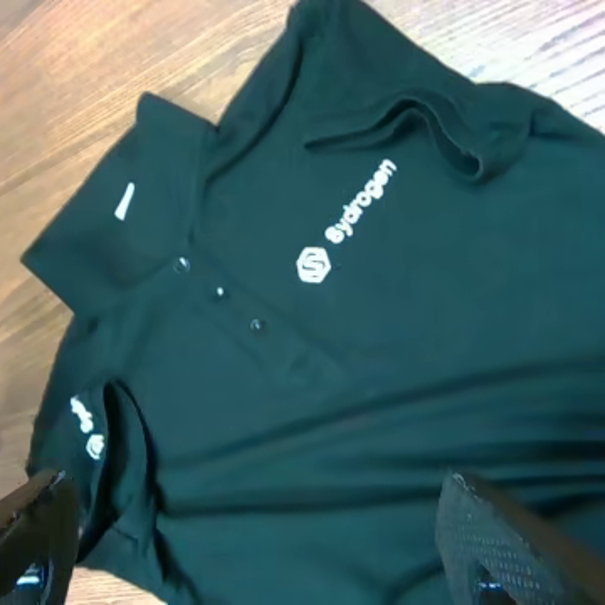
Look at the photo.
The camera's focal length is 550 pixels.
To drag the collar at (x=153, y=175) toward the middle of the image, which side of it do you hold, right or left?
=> Right
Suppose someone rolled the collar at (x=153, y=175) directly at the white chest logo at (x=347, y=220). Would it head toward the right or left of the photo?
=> Right
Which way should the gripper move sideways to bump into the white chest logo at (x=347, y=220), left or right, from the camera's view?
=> Right
